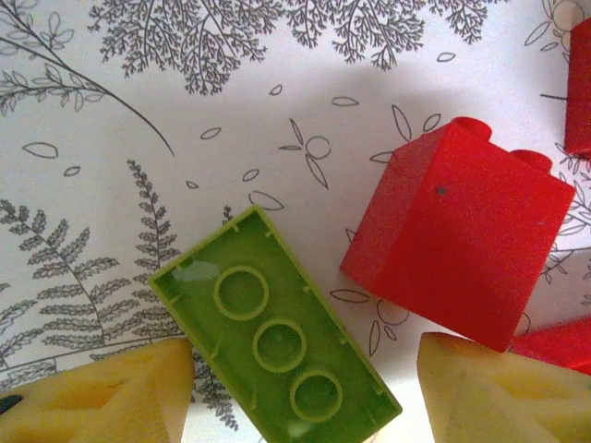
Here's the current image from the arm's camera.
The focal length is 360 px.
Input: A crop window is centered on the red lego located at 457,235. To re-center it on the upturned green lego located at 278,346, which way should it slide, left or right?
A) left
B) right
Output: A
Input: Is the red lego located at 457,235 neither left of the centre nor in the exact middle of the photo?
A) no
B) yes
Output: B
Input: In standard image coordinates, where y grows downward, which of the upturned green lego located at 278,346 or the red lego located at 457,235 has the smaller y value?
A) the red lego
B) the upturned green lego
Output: A
